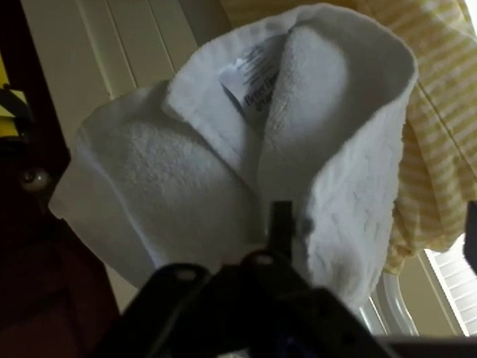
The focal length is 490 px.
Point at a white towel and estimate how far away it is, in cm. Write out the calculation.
Pixel: (170, 181)
Opposite edges: (84, 121), (398, 172)
Span in pixels = sqrt((398 - 84)^2 + (172 - 121)^2) = 318 px
Actual span ≈ 13.8 cm
Distance = focal length * actual span / span in pixels = 490 * 13.8 / 318 = 21.3 cm
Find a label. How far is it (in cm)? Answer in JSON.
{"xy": [253, 82], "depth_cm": 24.3}
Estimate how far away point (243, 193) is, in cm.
21.0
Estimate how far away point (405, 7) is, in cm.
25.0
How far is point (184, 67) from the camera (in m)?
0.21
